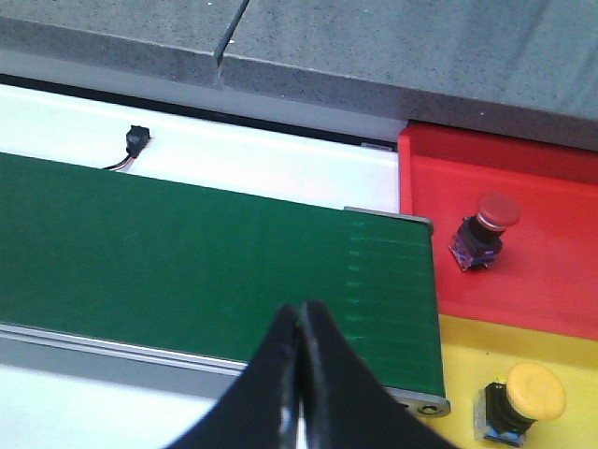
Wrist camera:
How far must the end effector move forward until its tips are level with the red-capped button seen at (499, 210)?
[A] 0.480 metres
[B] 0.267 metres
[C] 1.548 metres
[D] 0.862 metres
B
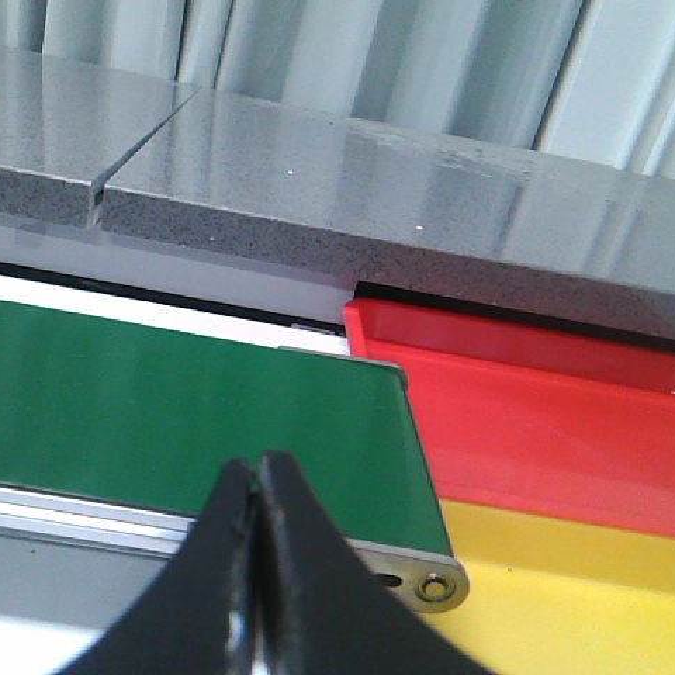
How far must the end effector move forward until its tips are level with the yellow tray seen at (570, 596)?
[A] 0.290 metres
[B] 0.472 metres
[C] 0.178 metres
C
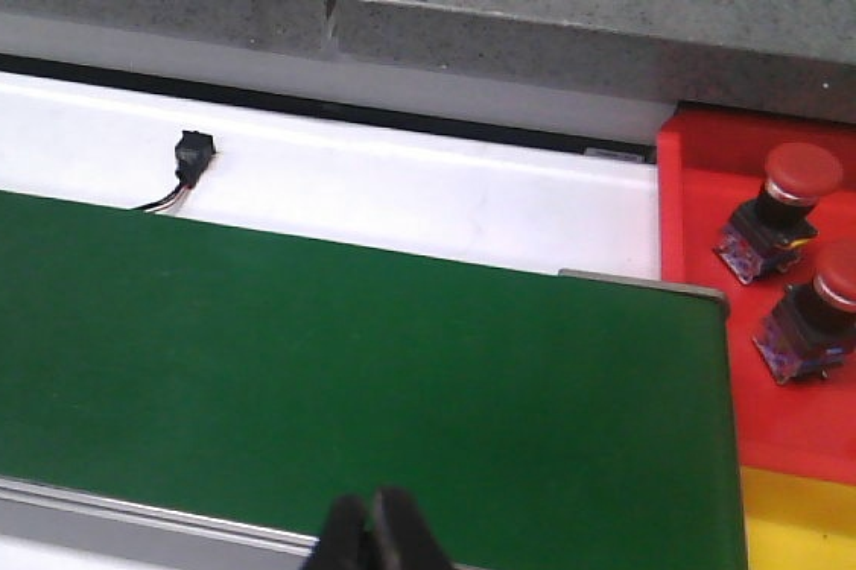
How far must the end effector move forward until its tips are level with the red button seen at (806, 171)?
[A] 0.182 metres
[B] 0.291 metres
B
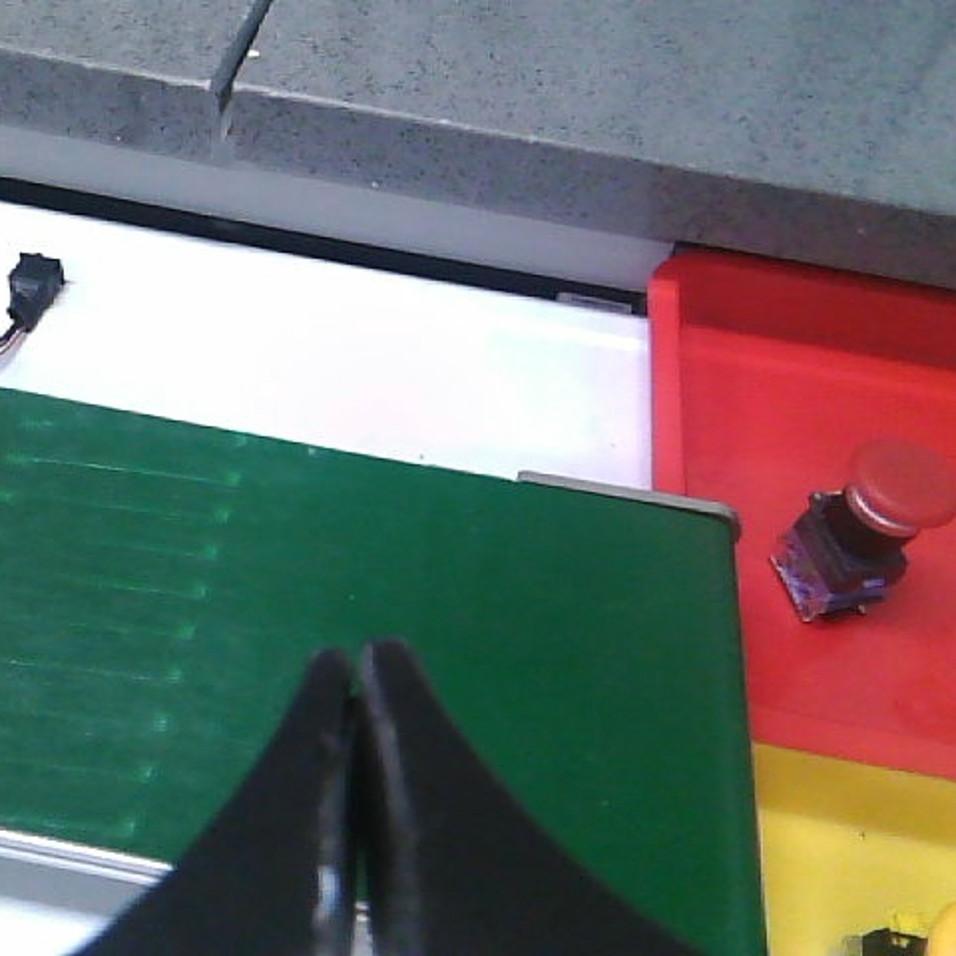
How far must the end effector move forward until its tips are level with the red tray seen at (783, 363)?
[A] 1.103 metres
[B] 0.639 metres
[C] 0.370 metres
C
